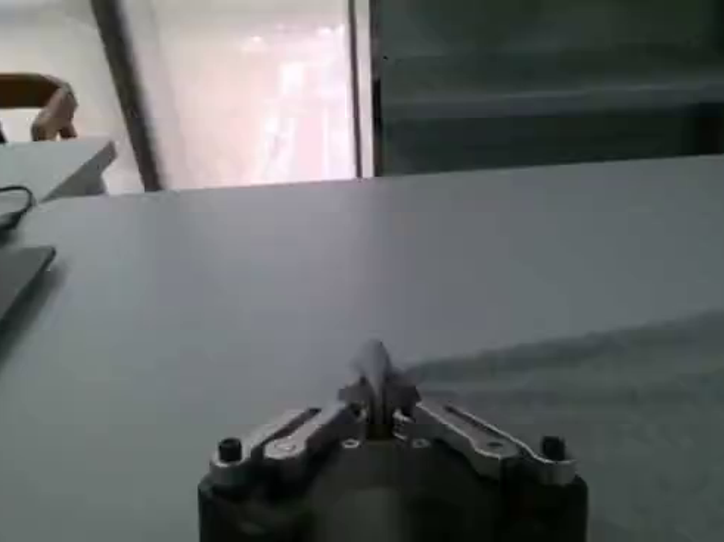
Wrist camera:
Compared with the shirt at 670,405, is the spot at 543,150 farther from the camera? Yes or no?

Yes.

Next: the spot at 463,252 or the spot at 71,449, which is closer to the camera?

spot at 71,449

Check if the spot at 649,498 is closer to camera than the spot at 267,74. Yes or no?

Yes.

farther from camera: the spot at 154,84 than the spot at 692,229? Yes or no?

Yes.

dist the shirt at 670,405 to the spot at 267,74 in cm? Digits only.

145.5

how far apart the spot at 692,229 and the spot at 543,150
Answer in cm. Digits only.

110.7

